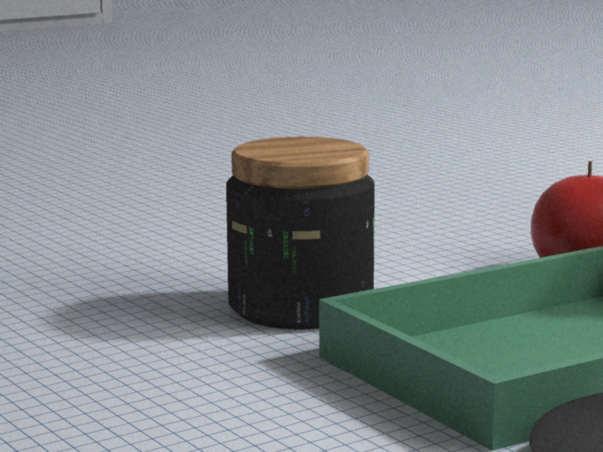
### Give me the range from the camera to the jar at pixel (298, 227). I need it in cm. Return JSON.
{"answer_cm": 81.8}

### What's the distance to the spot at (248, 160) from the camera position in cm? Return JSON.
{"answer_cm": 82.6}

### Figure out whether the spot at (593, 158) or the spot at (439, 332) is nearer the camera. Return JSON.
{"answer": "spot at (439, 332)"}

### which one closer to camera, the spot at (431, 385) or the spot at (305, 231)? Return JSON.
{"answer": "spot at (431, 385)"}

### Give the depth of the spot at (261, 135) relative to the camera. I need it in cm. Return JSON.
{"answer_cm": 140.0}

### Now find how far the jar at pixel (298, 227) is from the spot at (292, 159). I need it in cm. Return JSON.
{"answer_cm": 3.9}

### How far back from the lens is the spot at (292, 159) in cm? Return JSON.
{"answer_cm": 82.3}

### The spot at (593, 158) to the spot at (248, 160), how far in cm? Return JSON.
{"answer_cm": 54.8}

